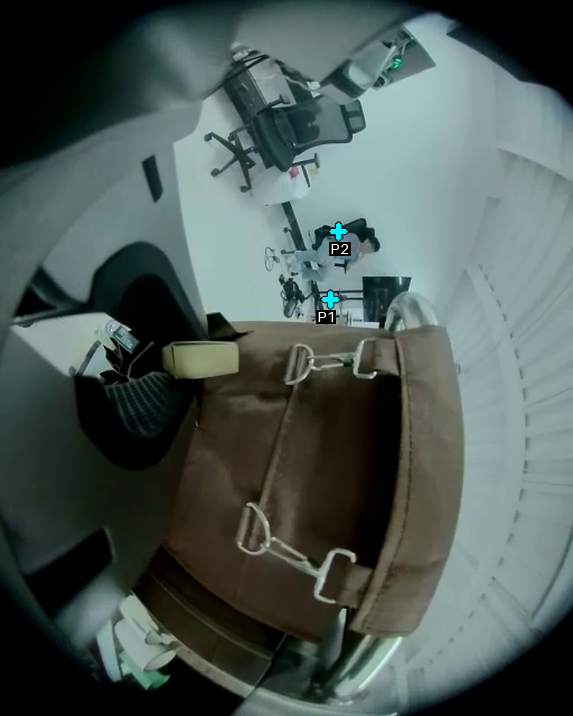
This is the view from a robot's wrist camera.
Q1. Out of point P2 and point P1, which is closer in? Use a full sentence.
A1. Comparing point P2 and point P1, the smaller distance from the camera belongs to point P2.

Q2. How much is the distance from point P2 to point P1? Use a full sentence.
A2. distance from point P2 to point P1 is roughly 1.48 meters

